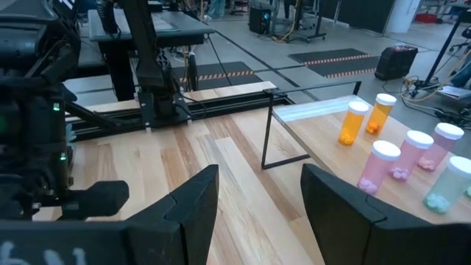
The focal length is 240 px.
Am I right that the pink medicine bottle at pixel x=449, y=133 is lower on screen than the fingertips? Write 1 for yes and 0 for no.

0

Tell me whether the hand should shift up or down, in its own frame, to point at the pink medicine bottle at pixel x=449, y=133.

down

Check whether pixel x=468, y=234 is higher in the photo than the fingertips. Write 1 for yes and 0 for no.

0

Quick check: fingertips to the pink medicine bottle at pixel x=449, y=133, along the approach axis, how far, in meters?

0.17 meters

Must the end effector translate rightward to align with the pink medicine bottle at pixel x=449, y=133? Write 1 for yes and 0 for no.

1

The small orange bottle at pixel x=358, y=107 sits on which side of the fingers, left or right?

right

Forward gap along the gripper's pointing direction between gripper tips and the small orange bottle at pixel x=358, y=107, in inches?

9 inches

